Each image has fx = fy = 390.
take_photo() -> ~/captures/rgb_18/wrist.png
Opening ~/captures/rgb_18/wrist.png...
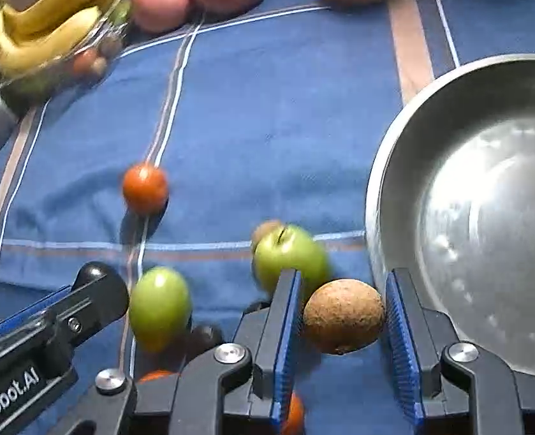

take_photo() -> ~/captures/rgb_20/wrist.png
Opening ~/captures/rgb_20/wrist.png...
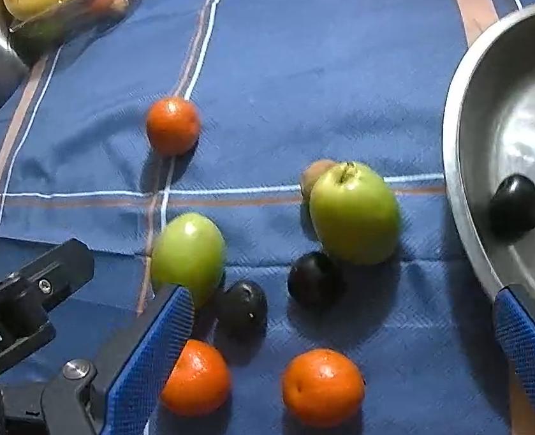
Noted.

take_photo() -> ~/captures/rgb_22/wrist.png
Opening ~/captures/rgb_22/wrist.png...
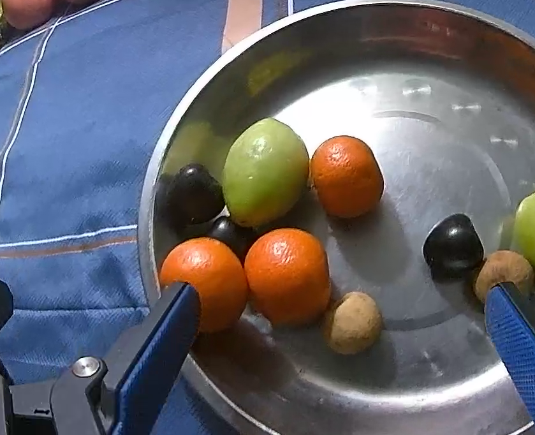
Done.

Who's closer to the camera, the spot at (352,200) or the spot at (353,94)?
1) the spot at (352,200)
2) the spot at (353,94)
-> 1
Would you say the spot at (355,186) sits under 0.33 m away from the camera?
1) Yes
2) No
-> 1
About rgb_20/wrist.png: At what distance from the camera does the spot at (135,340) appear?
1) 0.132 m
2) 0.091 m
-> 2
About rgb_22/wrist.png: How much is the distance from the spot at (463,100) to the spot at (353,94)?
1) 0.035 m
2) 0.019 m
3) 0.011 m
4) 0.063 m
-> 4
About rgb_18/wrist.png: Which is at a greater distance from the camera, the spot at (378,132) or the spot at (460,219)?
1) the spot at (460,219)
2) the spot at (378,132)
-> 2
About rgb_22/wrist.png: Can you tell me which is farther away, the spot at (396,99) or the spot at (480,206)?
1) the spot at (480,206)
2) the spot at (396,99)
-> 2
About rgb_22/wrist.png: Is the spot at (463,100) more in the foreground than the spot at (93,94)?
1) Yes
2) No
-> 1
